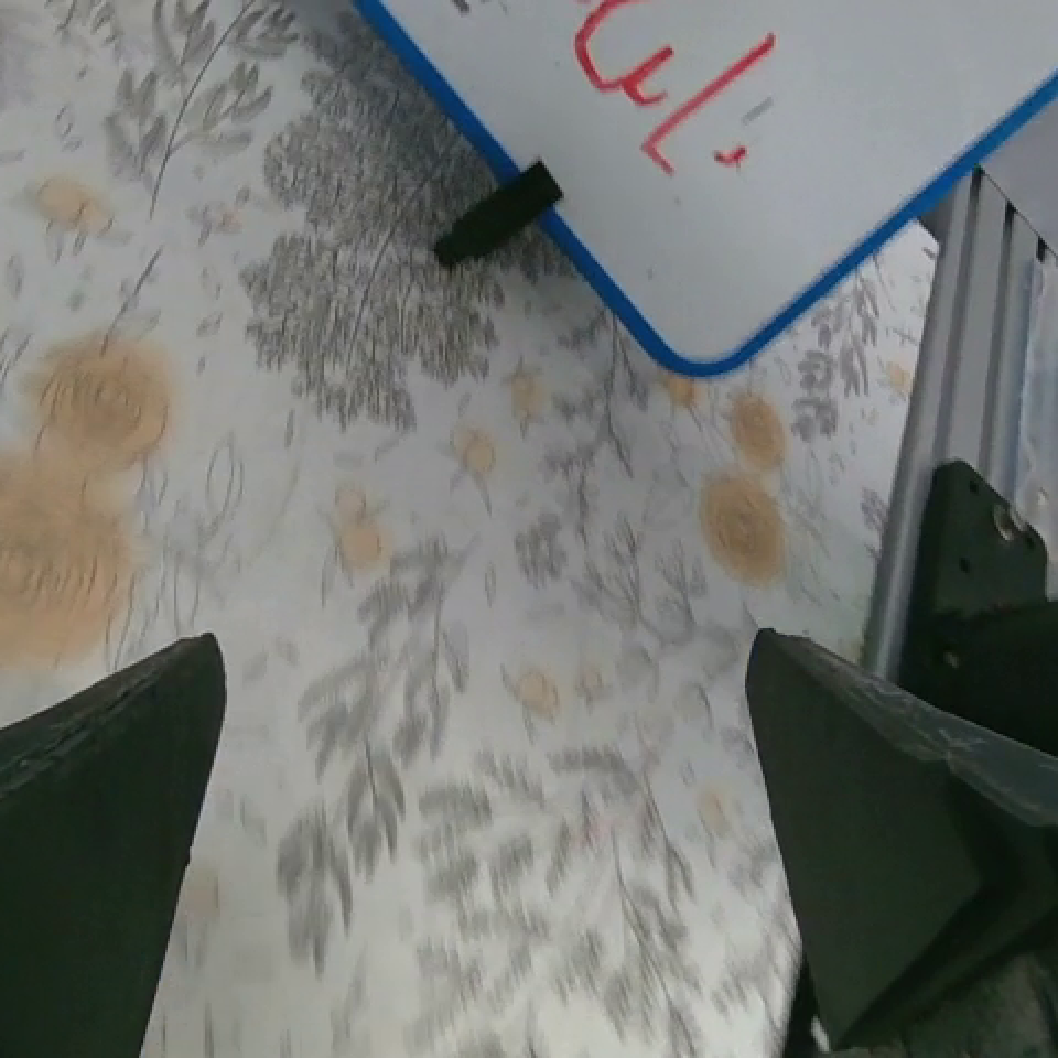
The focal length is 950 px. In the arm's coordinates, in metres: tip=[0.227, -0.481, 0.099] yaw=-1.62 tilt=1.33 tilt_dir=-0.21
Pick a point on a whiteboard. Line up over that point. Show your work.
Whiteboard: at (750, 131)
Spot straight below the gripper: (290, 745)
Error right in the image ≈ 0.094 m
Error up in the image ≈ 0.174 m
Image right, in the arm's axes = (cos(yaw), sin(yaw)) = (cos(-1.62), sin(-1.62)) = (-0.049, -0.999)
Image up, in the arm's axes = (-sin(yaw), cos(yaw)) = (0.999, -0.049)
Move = error right · image right + error up · image up = 0.094 · (-0.049, -0.999) + 0.174 · (0.999, -0.049) = (0.169, -0.102) m
Target = tip + move = (0.227, -0.481) + (0.169, -0.102) = (0.396, -0.583) m
Length of the move = √(0.169² + (-0.102)²) = 0.197 m
Lined up before the move (within 0.02 m)? 0.197 ≥ 0.02, so no
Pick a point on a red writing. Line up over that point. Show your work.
Red writing: at (633, 82)
Spot straight below the gripper: (290, 745)
Error right in the image ≈ 0.060 m
Error up in the image ≈ 0.183 m
Image right, in the arm's axes = (cos(yaw), sin(yaw)) = (cos(-1.62), sin(-1.62)) = (-0.049, -0.999)
Image up, in the arm's axes = (-sin(yaw), cos(yaw)) = (0.999, -0.049)
Move = error right · image right + error up · image up = 0.060 · (-0.049, -0.999) + 0.183 · (0.999, -0.049) = (0.180, -0.069) m
Target = tip + move = (0.227, -0.481) + (0.180, -0.069) = (0.407, -0.550) m
Length of the move = √(0.180² + (-0.069)²) = 0.193 m
Lined up before the move (within 0.02 m)? 0.193 ≥ 0.02, so no
